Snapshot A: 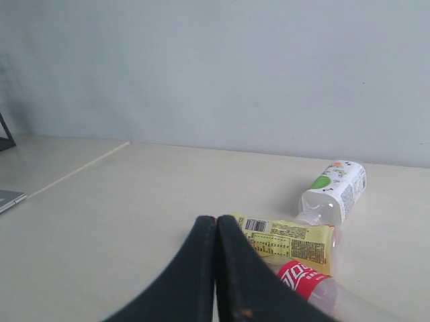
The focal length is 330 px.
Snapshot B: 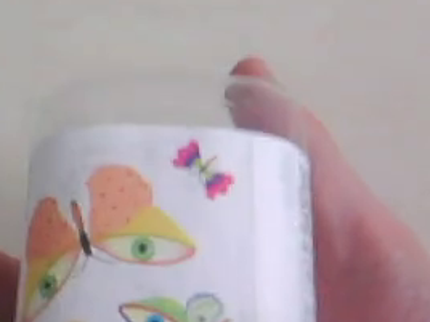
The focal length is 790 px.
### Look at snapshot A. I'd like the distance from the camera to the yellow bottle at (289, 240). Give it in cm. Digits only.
43.9

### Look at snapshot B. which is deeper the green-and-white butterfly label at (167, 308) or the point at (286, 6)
point at (286, 6)

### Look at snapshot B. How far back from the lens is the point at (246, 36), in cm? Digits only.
31.8

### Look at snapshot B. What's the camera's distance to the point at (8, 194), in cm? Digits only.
29.1

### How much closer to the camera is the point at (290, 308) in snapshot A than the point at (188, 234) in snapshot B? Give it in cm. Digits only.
6.0

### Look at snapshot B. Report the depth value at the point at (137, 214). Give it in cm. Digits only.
12.5

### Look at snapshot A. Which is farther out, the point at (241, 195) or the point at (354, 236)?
point at (241, 195)

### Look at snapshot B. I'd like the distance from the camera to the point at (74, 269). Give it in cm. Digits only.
12.4

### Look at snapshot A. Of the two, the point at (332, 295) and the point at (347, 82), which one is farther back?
point at (347, 82)

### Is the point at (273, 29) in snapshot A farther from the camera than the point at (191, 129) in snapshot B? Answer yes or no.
Yes

